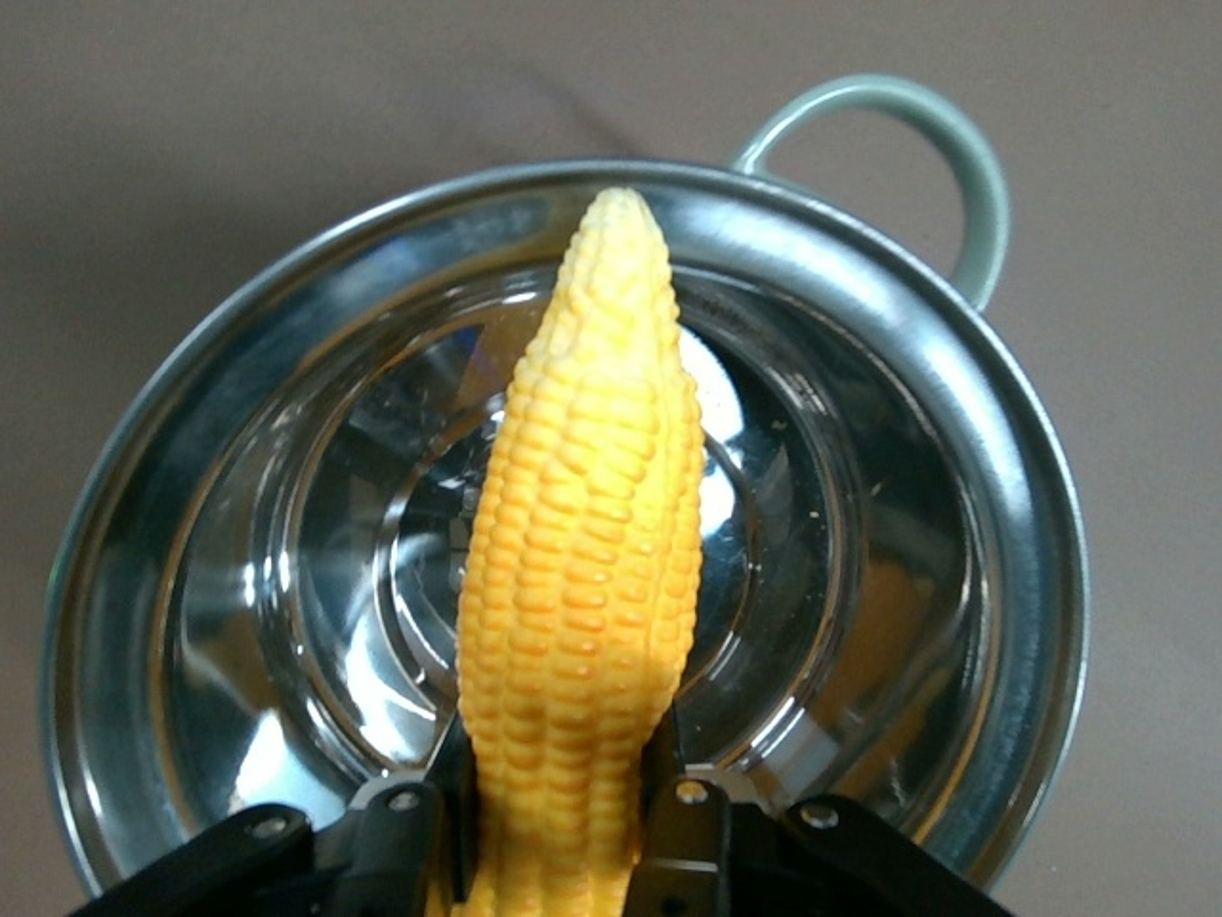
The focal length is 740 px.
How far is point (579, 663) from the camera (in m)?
0.125
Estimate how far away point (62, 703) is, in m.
0.148
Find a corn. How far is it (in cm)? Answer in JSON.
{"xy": [583, 562], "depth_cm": 12.4}
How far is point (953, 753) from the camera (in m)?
0.200
